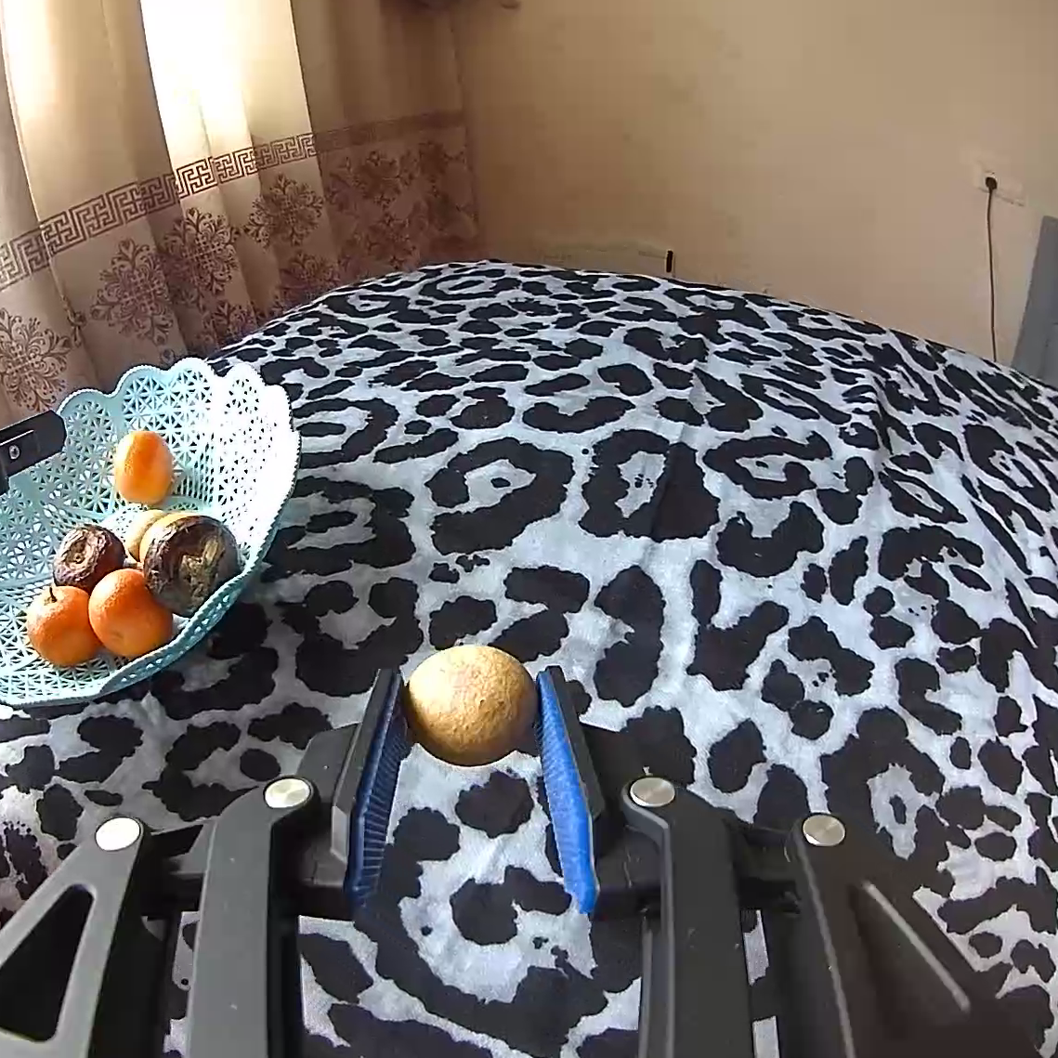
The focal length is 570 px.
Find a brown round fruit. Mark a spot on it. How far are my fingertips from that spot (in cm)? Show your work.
Where the fingertips would meet: pixel (474, 696), depth: about 12.9 cm
Brown round fruit: pixel (472, 698), depth: about 10.8 cm
Ahead = object depth - fingertip depth = 10.8 - 12.9 = -2.1 cm
Right of the fingertips: about -0.1 cm
Down from the fingertips: about -0.6 cm
Distance = sqrt(ahead^2 + right^2 + down^2) = sqrt((-2.1)^2 + (-0.1)^2 + (-0.6)^2) = 2.2 cm
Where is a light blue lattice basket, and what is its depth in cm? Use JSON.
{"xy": [229, 430], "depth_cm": 28.9}
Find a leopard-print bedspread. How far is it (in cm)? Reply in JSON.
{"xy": [858, 573], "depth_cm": 21.0}
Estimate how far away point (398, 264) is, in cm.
125.9
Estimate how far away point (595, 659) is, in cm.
20.3
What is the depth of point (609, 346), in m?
0.361
